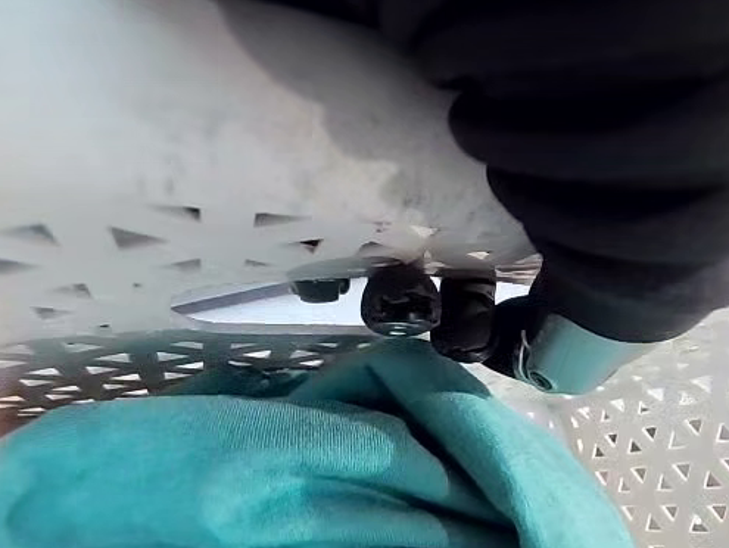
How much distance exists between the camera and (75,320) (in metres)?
0.116

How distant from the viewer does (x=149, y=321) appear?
11.7cm

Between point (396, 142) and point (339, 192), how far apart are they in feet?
0.046

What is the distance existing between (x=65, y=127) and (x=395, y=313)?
0.202 feet

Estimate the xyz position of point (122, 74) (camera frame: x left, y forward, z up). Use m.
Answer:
(0.027, 0.056, 0.023)

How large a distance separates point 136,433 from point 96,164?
0.213 feet

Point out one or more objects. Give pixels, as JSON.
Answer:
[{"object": "teal garment", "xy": [229, 517]}]

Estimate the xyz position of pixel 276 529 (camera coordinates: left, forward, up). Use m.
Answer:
(0.018, 0.095, -0.054)

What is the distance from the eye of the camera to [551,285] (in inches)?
3.27

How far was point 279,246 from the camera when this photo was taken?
0.091m

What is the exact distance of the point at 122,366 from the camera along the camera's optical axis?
14.2 cm

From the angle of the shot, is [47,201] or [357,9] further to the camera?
[47,201]

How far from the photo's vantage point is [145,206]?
3.09 inches

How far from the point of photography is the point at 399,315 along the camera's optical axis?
0.096 m

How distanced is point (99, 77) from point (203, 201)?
0.024m

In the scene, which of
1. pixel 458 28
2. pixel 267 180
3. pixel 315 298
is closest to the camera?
pixel 458 28

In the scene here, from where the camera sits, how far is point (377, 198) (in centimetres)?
8.1

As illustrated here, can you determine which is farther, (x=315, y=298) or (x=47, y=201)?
(x=315, y=298)
